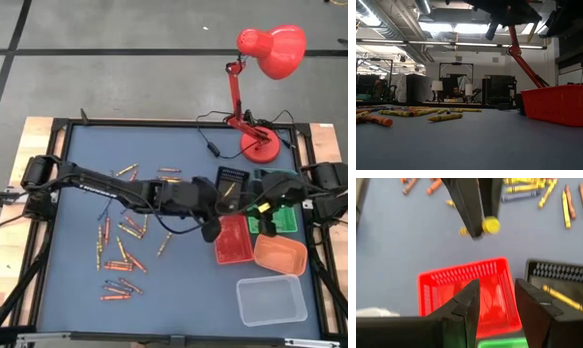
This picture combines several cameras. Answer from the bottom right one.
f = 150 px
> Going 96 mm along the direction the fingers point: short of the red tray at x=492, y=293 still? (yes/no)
yes
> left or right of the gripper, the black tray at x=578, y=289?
Right!
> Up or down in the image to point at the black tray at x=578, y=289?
Down, in the image.
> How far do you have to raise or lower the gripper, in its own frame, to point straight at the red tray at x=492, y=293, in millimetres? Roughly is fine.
Go 102 mm down.
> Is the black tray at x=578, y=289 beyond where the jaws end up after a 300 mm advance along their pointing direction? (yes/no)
no
